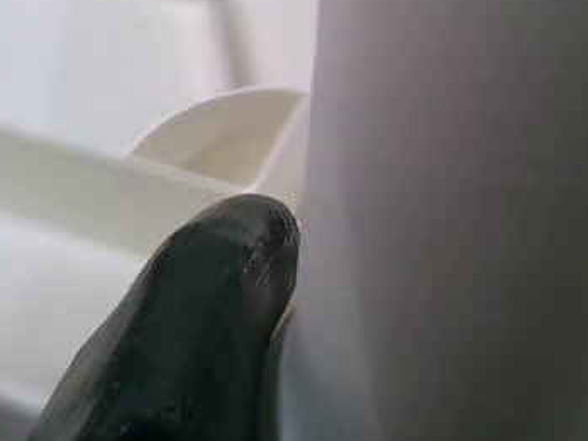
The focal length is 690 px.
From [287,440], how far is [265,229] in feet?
0.072

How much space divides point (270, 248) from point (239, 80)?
12.9 cm

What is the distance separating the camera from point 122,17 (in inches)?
9.06

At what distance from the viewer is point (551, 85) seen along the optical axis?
0.047 meters

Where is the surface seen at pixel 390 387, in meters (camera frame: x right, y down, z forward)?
(0.008, 0.014, 0.058)

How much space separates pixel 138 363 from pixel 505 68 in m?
0.039

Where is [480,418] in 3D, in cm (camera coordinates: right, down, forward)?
(1.5, 1.6, 5.6)

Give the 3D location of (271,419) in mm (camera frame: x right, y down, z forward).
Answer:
(-2, 19, 70)

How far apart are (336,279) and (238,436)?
0.018 meters

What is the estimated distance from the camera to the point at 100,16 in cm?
23.1

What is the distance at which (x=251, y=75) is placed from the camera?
0.644 ft

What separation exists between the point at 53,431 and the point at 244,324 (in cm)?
1.8

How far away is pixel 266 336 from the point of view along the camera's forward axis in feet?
0.234

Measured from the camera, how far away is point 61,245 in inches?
5.72

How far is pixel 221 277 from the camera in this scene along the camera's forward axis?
0.222ft

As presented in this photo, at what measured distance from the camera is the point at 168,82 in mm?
204

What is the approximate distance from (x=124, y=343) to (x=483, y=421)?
31mm

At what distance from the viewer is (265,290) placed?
71 millimetres
